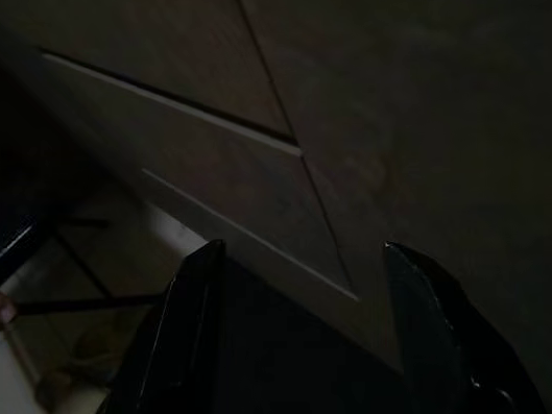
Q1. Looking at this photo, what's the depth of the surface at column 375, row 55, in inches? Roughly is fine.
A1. 7 in.

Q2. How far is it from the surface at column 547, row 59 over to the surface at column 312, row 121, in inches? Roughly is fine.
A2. 5 in.

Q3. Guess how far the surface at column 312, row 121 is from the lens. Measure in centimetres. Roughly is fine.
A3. 25 cm.

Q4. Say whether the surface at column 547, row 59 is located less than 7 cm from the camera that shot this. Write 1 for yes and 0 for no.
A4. 0

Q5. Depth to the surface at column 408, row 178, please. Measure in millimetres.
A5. 231 mm.

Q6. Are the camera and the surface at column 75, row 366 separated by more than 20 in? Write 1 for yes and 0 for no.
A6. 1

